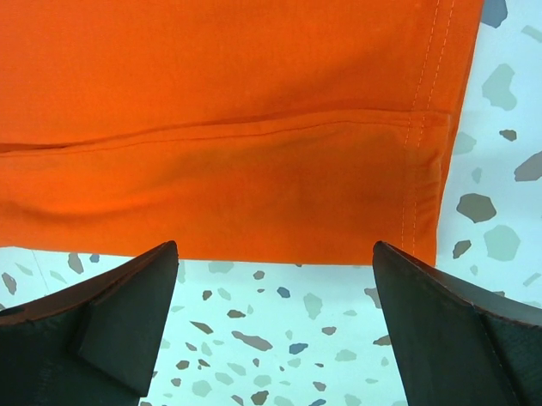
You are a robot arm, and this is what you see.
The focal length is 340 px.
camera depth of point x=198, y=183 = 0.203 m
nearer of point x=76, y=95 and point x=362, y=106 = point x=362, y=106
depth of point x=445, y=130 = 0.161 m
farthest of point x=231, y=191 and point x=403, y=54 = point x=231, y=191
line length point x=403, y=54 to point x=362, y=106 = 0.030 m
point x=79, y=145 z-depth = 0.207 m
